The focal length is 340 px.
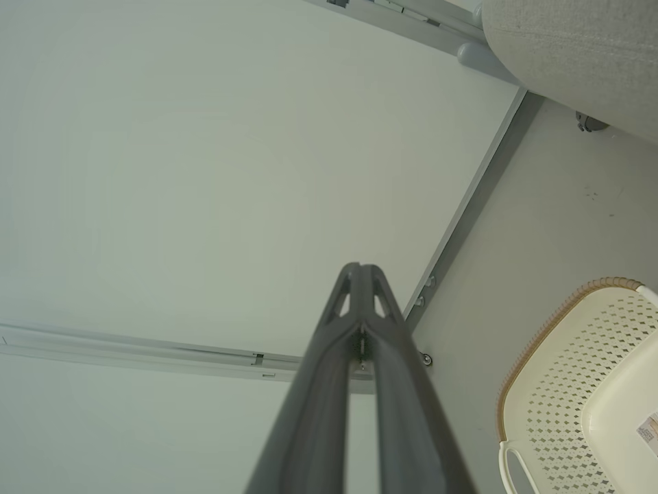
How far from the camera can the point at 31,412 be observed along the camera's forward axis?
82.0 centimetres

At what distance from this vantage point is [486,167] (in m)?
0.784

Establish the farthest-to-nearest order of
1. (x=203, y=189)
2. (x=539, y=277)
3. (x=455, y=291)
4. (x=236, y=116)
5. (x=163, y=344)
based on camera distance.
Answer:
(x=163, y=344)
(x=455, y=291)
(x=203, y=189)
(x=236, y=116)
(x=539, y=277)

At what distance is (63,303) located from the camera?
96.4 cm

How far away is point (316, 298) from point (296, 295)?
0.193 feet

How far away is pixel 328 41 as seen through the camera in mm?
632

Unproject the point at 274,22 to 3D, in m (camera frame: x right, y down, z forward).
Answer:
(-0.099, -0.411, 0.614)

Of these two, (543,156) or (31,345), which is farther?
(31,345)

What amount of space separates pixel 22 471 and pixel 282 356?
0.666m

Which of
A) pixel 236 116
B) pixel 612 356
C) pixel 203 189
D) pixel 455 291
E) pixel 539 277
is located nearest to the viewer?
pixel 612 356

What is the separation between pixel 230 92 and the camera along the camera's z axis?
67.8 centimetres

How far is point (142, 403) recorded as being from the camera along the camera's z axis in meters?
0.885

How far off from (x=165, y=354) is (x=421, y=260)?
81.9 centimetres

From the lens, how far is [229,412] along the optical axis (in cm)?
91.2

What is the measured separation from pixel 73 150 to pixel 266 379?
2.454ft

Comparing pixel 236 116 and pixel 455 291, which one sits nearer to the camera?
pixel 236 116

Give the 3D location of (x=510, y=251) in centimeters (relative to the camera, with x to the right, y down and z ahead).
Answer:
(40.6, 1.0, 72.2)

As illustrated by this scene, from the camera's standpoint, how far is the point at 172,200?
80.0 centimetres

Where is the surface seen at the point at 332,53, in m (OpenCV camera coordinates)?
(0.008, -0.374, 0.642)

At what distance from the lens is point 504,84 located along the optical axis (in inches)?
26.50

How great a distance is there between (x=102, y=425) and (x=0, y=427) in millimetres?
218

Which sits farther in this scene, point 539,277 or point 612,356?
point 539,277

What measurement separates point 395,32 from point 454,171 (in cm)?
32.8
